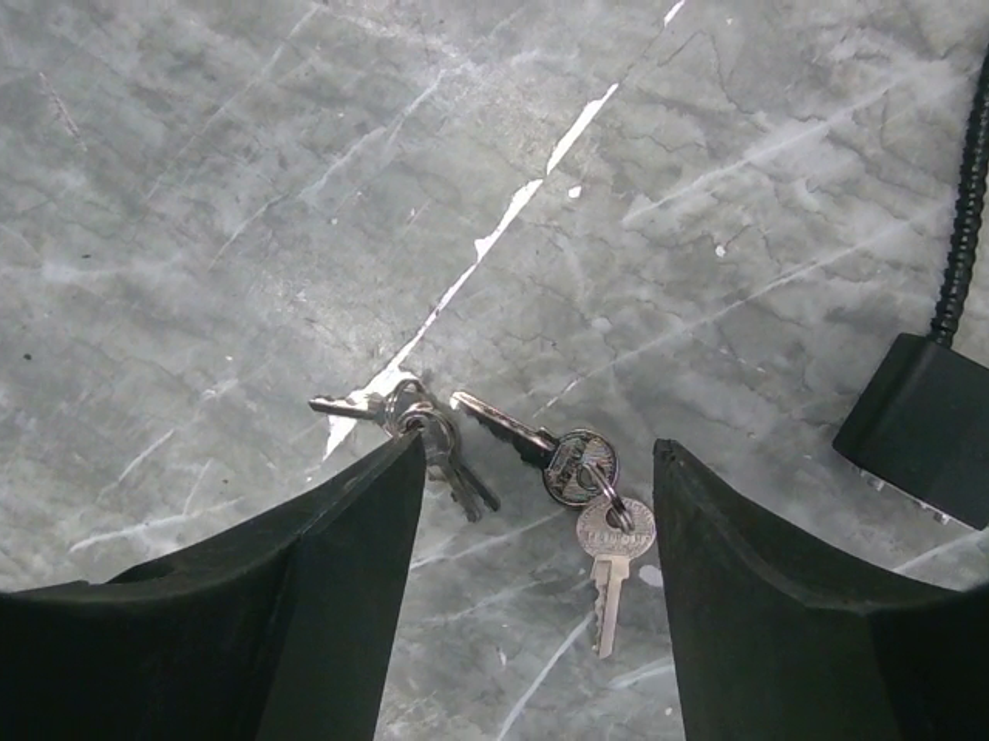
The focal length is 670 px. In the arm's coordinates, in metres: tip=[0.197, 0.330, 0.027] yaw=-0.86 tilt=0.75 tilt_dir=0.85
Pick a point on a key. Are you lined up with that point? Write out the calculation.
Key: at (612, 547)
Going straight down, the gripper lands at: (544, 434)
Error right in the picture ≈ 0.017 m
Error up in the picture ≈ -0.029 m
Picture right, in the arm's axes = (cos(yaw), sin(yaw)) = (cos(-0.86), sin(-0.86)) = (0.652, -0.758)
Picture up, in the arm's axes = (-sin(yaw), cos(yaw)) = (0.758, 0.652)
Move = error right × picture right + error up × picture up = 0.017 × (0.652, -0.758) + (-0.029) × (0.758, 0.652) = (-0.011, -0.032) m
New position = tip + move = (0.197, 0.330) + (-0.011, -0.032) = (0.186, 0.298) m
Length of the move = √((-0.011)² + (-0.032)²) = 0.034 m
Lined up (within 0.02 m)? 0.034 ≥ 0.02, so no
